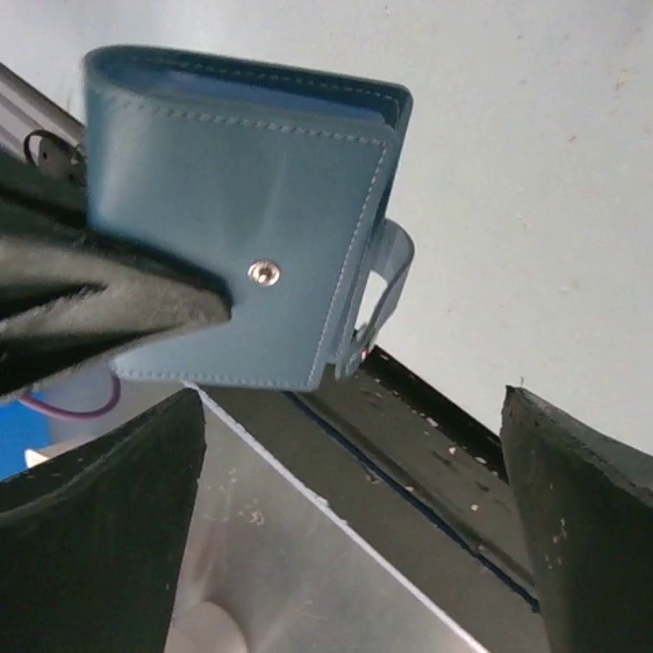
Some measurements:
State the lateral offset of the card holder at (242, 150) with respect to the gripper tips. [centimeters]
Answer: Something like 2.6 cm to the left.
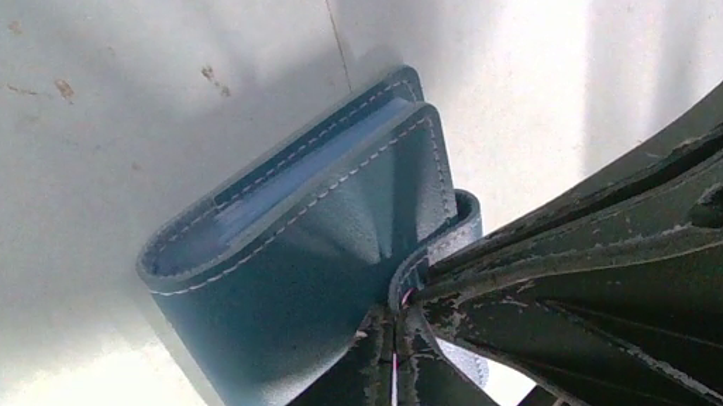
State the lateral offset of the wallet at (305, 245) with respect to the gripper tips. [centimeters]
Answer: Something like 1.8 cm to the left.
